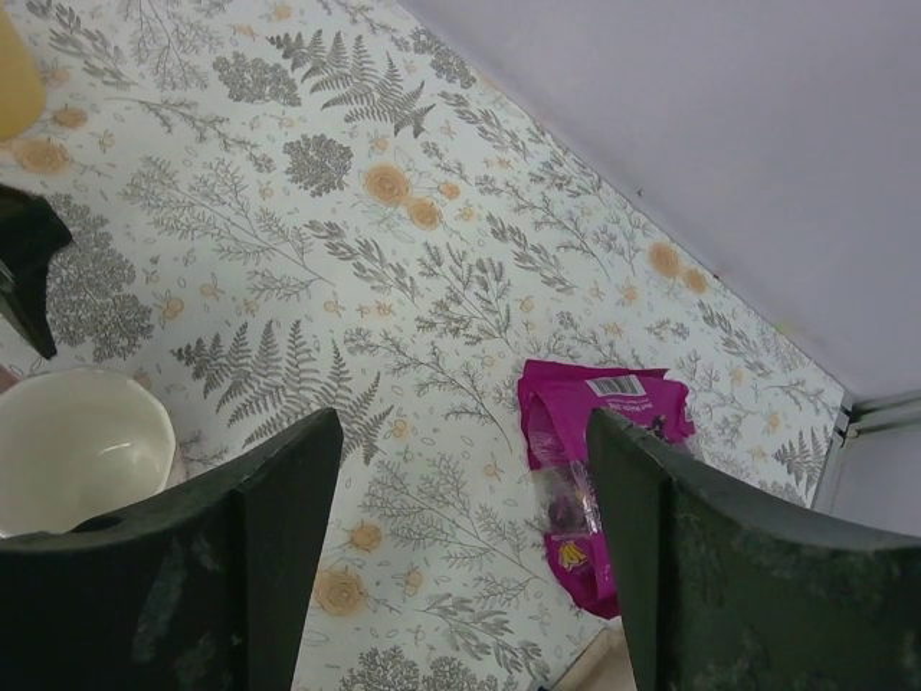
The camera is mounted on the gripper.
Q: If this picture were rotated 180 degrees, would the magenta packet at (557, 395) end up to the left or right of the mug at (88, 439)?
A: Left.
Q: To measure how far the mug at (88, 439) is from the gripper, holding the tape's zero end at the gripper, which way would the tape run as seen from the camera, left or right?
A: Left.
